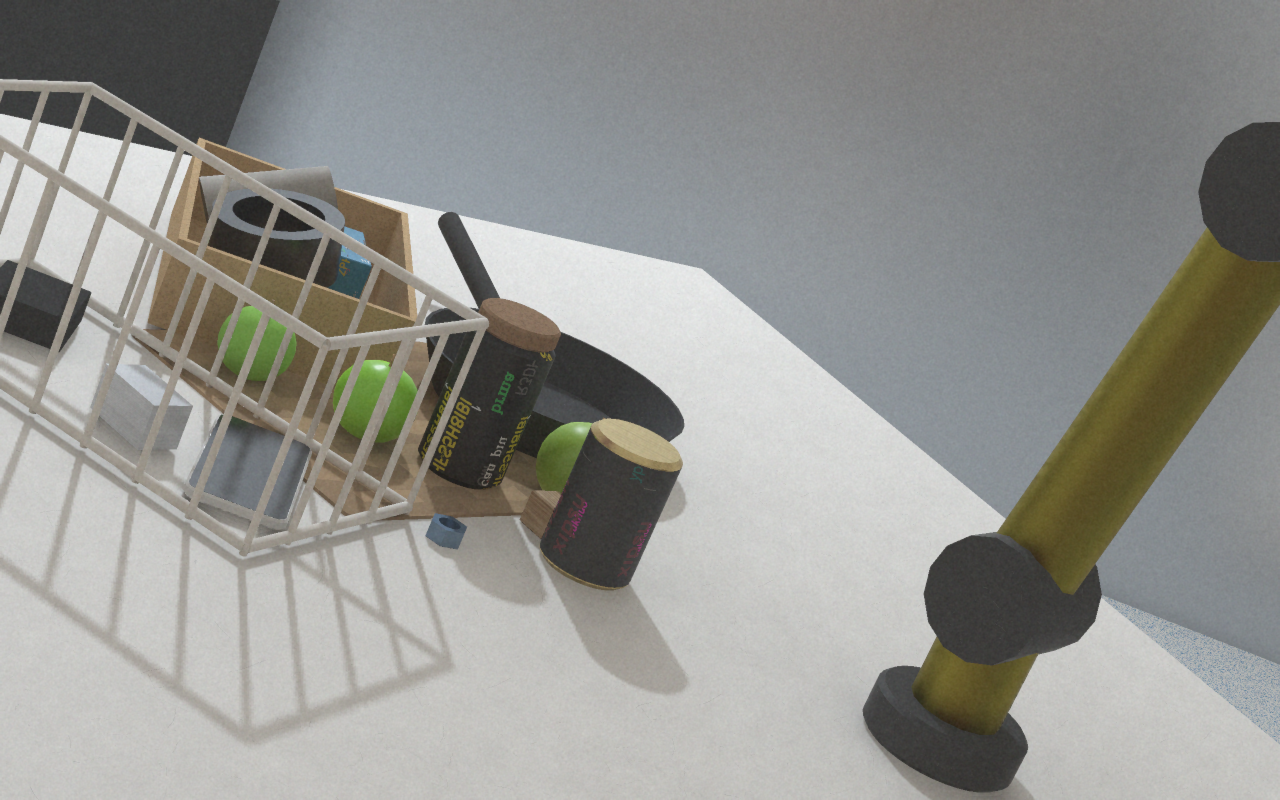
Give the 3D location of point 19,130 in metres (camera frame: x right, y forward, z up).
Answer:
(-0.576, 2.202, 0.250)

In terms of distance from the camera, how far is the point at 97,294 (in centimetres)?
189.8

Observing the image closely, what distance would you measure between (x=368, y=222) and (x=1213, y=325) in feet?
2.859

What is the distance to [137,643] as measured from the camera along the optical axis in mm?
1402

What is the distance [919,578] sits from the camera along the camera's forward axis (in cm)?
207.5

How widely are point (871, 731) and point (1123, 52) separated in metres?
3.009

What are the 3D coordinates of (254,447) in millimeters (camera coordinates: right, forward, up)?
(-279, 1713, -34)

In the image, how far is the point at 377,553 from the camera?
1659 mm

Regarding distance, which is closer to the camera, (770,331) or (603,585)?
(603,585)

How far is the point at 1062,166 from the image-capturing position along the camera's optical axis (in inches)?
179.47

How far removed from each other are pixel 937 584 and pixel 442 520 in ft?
1.184

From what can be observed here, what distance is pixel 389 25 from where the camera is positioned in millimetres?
4454

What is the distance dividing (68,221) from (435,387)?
348 millimetres

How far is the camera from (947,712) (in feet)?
5.575

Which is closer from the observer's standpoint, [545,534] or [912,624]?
[545,534]

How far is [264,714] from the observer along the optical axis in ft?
4.547

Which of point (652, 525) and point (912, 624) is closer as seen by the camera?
point (652, 525)

